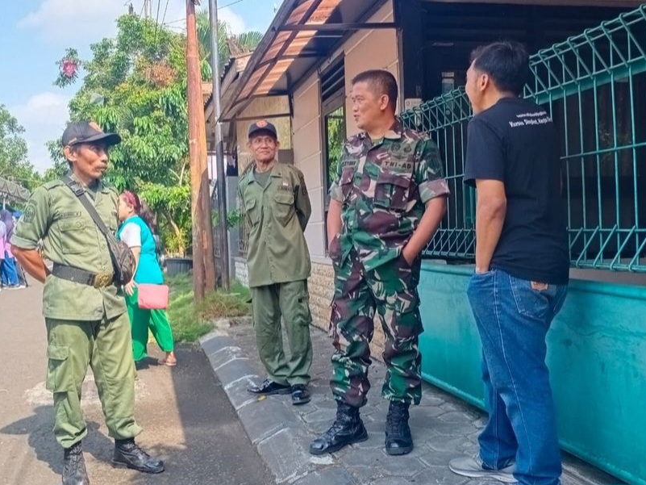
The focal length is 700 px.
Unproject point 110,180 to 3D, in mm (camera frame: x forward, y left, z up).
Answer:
(17135, 5327, 1556)

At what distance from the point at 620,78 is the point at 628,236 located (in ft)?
2.28

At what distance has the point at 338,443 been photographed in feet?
12.2

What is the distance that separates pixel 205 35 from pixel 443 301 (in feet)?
75.5

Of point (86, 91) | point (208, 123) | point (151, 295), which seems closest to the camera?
point (151, 295)

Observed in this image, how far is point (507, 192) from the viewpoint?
9.13ft

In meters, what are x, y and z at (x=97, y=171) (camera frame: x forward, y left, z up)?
(3.77, 1.24, 0.39)

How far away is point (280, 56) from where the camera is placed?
6168 millimetres

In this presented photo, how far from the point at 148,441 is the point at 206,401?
0.99 meters

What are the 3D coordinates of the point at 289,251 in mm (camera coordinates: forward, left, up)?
(4745, 232, -60)

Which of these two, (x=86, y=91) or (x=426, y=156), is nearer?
(x=426, y=156)

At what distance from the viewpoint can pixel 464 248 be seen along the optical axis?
14.5 ft

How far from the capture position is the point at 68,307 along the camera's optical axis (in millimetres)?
3544

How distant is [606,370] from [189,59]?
750 cm

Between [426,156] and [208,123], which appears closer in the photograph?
[426,156]

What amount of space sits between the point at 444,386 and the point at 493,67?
7.82 feet

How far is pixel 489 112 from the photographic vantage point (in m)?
2.81

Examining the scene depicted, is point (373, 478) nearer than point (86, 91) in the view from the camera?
Yes

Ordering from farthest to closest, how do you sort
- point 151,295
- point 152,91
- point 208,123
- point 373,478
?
point 152,91
point 208,123
point 151,295
point 373,478

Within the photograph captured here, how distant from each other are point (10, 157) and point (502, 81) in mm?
52923

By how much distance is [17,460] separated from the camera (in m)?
4.09

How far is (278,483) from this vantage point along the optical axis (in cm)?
362

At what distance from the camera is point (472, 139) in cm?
280
